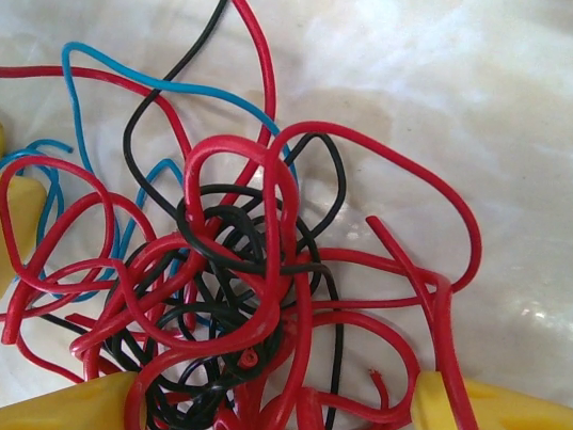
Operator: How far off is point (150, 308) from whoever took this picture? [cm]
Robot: Around 9.7 cm.
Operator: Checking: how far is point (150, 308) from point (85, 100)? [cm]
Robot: approx 7.3 cm
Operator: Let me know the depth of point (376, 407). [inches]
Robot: I'd say 3.9 in.
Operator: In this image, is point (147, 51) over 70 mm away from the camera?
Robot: yes
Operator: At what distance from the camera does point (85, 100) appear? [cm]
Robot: Point (85, 100) sits about 13.1 cm away.
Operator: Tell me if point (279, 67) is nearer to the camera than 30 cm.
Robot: yes
